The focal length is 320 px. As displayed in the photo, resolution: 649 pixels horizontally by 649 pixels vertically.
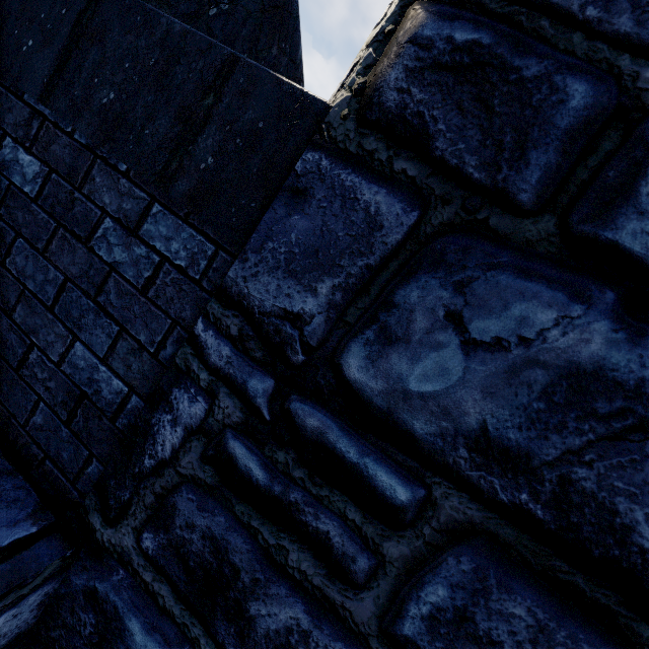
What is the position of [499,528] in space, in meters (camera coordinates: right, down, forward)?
(0.44, 0.51, 0.81)

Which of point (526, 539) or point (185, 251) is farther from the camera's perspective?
point (185, 251)

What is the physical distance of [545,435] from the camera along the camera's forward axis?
79cm

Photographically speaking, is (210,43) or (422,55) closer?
(422,55)

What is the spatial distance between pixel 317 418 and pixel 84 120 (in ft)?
4.66

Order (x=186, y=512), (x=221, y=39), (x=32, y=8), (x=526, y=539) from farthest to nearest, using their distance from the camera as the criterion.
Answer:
1. (x=221, y=39)
2. (x=32, y=8)
3. (x=186, y=512)
4. (x=526, y=539)

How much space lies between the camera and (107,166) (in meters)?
1.21

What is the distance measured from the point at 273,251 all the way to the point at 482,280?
0.59 m

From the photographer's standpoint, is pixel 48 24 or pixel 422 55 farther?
pixel 48 24

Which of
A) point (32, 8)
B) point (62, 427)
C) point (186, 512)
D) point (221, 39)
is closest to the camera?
point (186, 512)

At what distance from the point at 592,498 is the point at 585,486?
0.03 metres

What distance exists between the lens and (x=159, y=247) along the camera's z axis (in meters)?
1.14

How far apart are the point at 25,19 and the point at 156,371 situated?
1578 millimetres

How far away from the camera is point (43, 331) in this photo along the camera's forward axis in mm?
1273

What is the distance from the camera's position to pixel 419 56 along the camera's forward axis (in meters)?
0.89

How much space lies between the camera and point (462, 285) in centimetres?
85

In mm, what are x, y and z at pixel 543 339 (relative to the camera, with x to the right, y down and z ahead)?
(536, 36, 796)

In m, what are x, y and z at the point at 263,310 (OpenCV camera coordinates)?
(-0.19, -0.04, 0.99)

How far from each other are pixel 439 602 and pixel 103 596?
111cm

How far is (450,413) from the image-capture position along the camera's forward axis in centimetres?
85

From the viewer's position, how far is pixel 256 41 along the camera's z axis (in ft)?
6.39

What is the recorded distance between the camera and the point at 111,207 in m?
1.20

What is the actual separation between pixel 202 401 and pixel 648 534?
1185 mm
